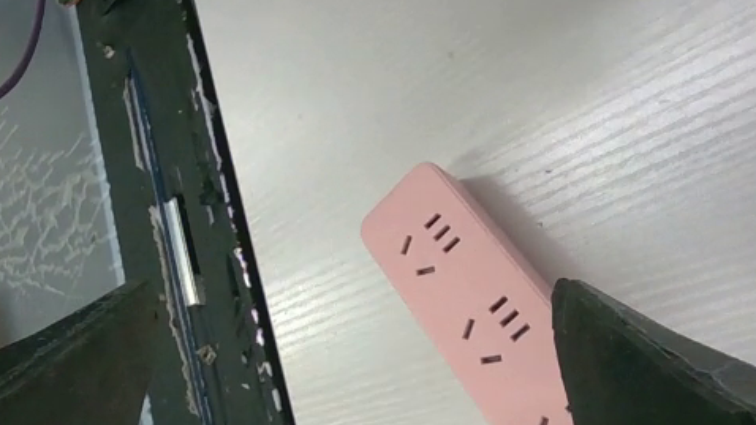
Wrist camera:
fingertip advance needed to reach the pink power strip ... 5.5 cm.
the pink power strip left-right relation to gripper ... Right.
